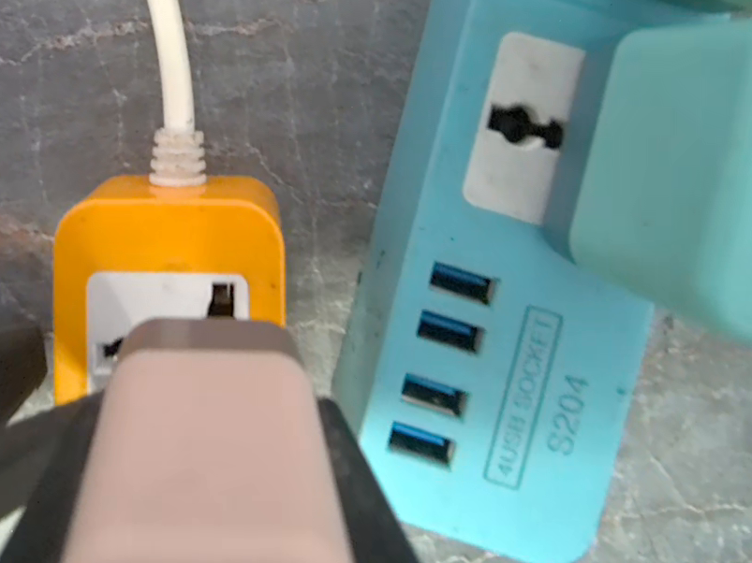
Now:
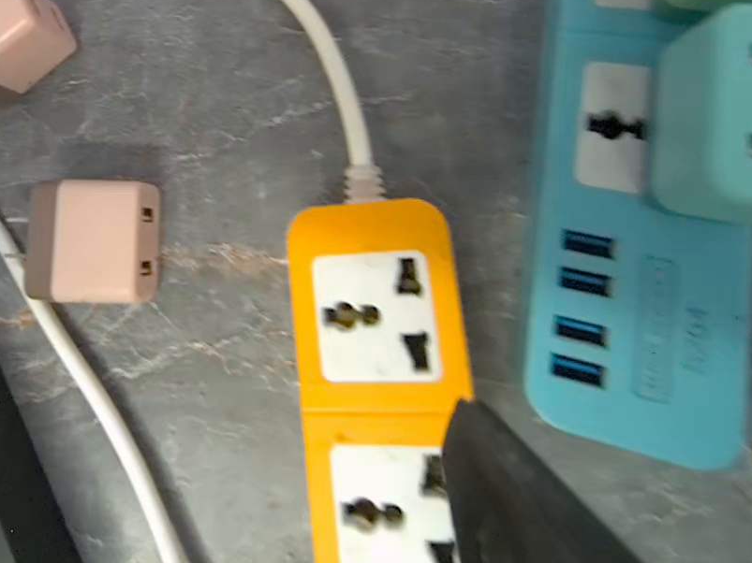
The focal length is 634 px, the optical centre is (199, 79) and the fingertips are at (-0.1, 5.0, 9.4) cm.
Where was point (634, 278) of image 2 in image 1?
[510, 334]
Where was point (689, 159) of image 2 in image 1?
[664, 245]
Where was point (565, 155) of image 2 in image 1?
[453, 160]
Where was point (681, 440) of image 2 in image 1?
[526, 532]
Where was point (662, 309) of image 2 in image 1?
[536, 374]
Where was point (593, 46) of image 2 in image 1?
[517, 8]
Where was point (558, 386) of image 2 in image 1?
[396, 462]
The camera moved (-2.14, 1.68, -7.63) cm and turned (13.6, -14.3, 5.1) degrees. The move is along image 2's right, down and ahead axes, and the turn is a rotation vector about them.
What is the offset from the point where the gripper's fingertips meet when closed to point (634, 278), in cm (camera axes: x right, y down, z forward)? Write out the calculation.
Match in image 1: (510, 334)
Lens distortion: small
Corrected for the turn = (510, 334) rotated by (-13.6, 14.3, -5.1) degrees = (853, 561)
Disparity in y = 561 − 278 = 283 px
Pixels from centre = 561 − 79 = 482 px
Depth = (focal length × move down − pixels from centre × move ahead) ÷ disparity = (634 × 1.68 − 482 × (-7.63)) ÷ 283 = (1065.12 − (-3677.66)) ÷ 283 = 4742.78 ÷ 283 = 16.8 cm
Right of the camera ≈ 11.5 cm
Down from the camera ≈ 5.0 cm
From the fingertips = (right, down, depth) − fingertips = (11.5, 5.0, 16.8) − (-0.1, 5.0, 9.4) = (11.6, 0.0, 7.4) cm
Would closing now pinch that exact spot? no
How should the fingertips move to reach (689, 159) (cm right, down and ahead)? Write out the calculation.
Match in image 1: (664, 245)
Lens distortion: small
Corrected for the turn = (664, 245) rotated by (-13.6, 14.3, -5.1) degrees = (1077, 429)
Disparity in x = 1077 − 689 = 388 px
Pixels from centre = 1077 − 199 = 878 px
Depth = (focal length × move right − pixels from centre × move ahead) ÷ disparity = (634 × (-2.14) − 878 × (-7.63)) ÷ 388 = (-1356.76 − (-6699.14)) ÷ 388 = 5342.38 ÷ 388 = 13.8 cm
Right of the camera = (x − centre x) × depth ÷ focal length = (689 − 199) × 13.8 ÷ 634 = 10.7 cm
Down from the camera = (y − centre y) × depth ÷ focal length = (159 − 79) × 13.8 ÷ 634 = 1.7 cm
From the fingertips = (right, down, depth) − fingertips = (10.7, 1.7, 13.8) − (-0.1, 5.0, 9.4) = (10.8, -3.3, 4.4) cm
Would closing now pinch that exact spot? no
